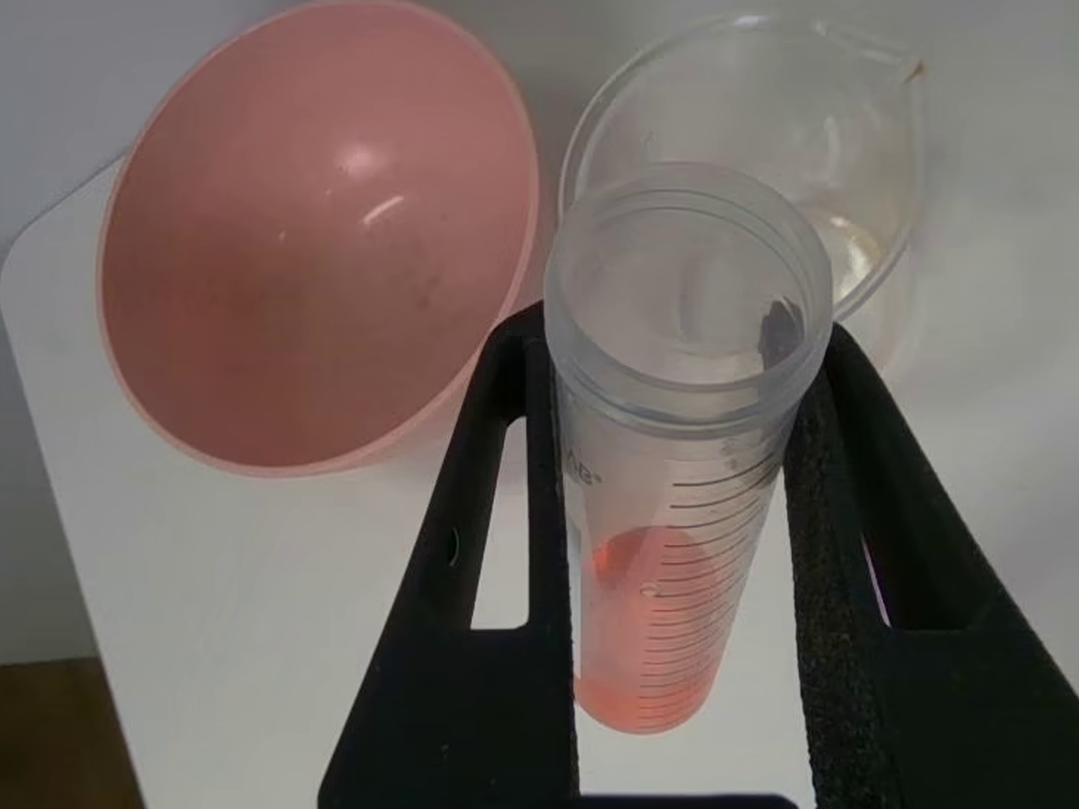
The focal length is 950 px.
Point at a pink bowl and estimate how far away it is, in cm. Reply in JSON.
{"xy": [327, 190], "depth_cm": 34.7}
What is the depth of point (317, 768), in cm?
33.1
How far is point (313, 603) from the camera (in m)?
0.34
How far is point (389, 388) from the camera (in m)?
0.33
